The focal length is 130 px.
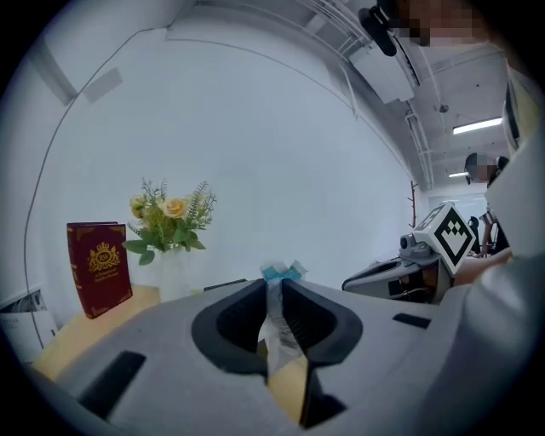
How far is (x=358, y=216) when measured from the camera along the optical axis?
0.78m

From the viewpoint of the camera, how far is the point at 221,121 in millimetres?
431

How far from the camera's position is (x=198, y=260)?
394mm

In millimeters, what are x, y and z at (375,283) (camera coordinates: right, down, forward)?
(125, 78, 121)

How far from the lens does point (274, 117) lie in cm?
53.4

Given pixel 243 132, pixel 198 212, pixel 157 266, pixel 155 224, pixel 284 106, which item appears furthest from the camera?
pixel 284 106

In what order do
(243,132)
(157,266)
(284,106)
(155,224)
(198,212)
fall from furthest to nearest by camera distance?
(284,106) → (243,132) → (157,266) → (198,212) → (155,224)

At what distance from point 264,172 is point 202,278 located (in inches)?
18.19

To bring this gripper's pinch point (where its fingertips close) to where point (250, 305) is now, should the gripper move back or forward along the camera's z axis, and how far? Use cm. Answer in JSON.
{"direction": "back", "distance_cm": 2.7}

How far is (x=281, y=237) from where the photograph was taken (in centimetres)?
52.8

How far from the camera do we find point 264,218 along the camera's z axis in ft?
1.64

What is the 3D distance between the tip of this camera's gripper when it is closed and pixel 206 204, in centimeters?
24.1

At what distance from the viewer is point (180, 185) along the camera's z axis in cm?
37.3

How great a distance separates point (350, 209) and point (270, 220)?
0.56 meters

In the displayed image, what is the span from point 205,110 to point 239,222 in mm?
489

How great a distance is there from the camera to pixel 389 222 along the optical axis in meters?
1.07

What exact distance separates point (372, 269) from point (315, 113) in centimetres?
90.4

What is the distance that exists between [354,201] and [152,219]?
38.19 inches

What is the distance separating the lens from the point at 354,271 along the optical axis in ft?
2.48

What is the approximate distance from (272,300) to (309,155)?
0.68 meters

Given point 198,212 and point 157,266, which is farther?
point 157,266

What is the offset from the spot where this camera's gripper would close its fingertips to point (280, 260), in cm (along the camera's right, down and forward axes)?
(2.8, 12.2, 41.3)

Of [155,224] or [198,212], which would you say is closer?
[155,224]

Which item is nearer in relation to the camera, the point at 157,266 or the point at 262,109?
the point at 157,266

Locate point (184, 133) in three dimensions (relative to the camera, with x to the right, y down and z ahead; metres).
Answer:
(-0.326, -0.316, 0.372)

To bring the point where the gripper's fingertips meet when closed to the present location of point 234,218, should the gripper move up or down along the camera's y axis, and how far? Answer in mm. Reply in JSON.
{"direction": "up", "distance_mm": 53}

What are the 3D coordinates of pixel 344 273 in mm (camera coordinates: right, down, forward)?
(452, 348, 706)
